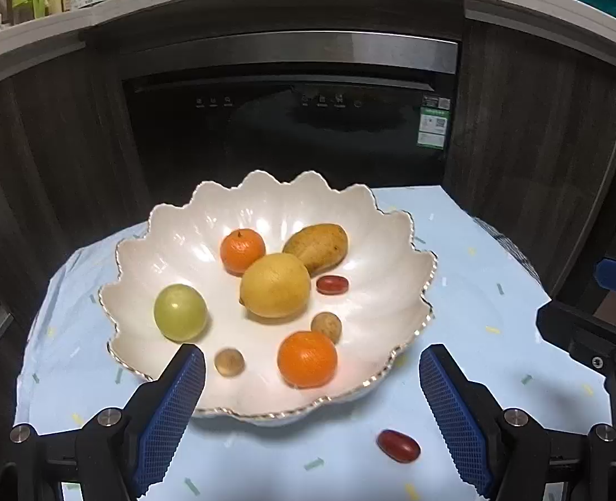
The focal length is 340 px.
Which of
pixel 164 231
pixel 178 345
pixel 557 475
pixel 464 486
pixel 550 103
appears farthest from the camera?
pixel 550 103

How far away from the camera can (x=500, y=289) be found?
323mm

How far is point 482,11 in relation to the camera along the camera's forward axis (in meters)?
0.348

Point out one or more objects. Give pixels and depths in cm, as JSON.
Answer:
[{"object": "red date", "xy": [397, 445], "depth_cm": 20.5}, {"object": "lemon", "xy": [275, 284], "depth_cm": 27.7}, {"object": "scalloped bowl", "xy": [405, 242], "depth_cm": 31.0}, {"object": "pale blue worktop", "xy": [483, 302], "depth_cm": 31.4}, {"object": "green fruit", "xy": [180, 313], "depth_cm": 26.3}]

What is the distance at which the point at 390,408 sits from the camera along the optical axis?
24.0 centimetres

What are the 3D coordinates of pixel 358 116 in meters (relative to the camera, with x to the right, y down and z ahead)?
(0.079, -0.209, 0.504)

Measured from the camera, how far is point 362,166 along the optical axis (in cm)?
56.0

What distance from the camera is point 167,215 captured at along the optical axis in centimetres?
34.2

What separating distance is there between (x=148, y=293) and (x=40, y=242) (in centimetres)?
35.4

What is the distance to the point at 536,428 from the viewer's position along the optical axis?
6.3cm

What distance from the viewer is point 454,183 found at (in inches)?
21.03

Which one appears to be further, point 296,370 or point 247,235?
point 247,235

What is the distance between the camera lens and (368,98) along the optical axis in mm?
481

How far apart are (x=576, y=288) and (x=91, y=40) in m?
1.077

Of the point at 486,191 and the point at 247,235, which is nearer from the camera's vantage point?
the point at 247,235

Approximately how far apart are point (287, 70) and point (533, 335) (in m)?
0.487

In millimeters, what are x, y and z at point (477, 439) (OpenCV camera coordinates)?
(41, 46, 67)

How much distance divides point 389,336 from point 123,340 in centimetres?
20.8
